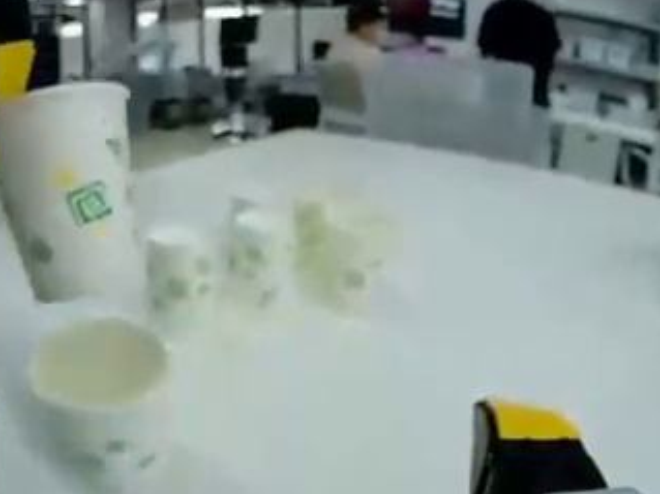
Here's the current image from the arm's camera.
| depth at the spot at pixel (147,131) | 4822 millimetres |
| greater camera distance (the spot at pixel (398,387), the spot at pixel (311,464)) | the spot at pixel (398,387) |
| viewer distance to the spot at pixel (433,280) | 466 millimetres |
| viewer distance to the spot at pixel (13,480) | 178 millimetres |
| the spot at pixel (296,426) depth value | 267 millimetres |
| distance from the spot at pixel (398,387) to the spot at pixel (147,131) | 5246 millimetres |
